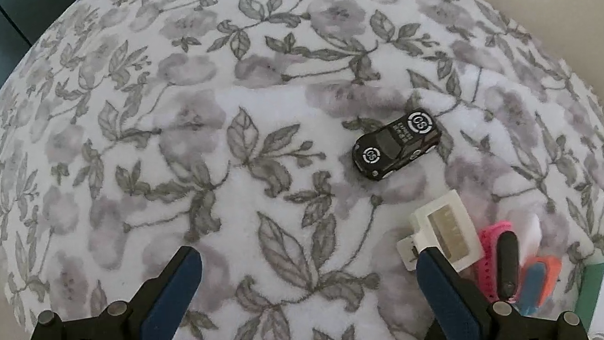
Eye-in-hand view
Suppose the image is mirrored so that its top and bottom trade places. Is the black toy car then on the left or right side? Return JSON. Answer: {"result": "right"}
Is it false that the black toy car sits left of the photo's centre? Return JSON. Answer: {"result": "yes"}
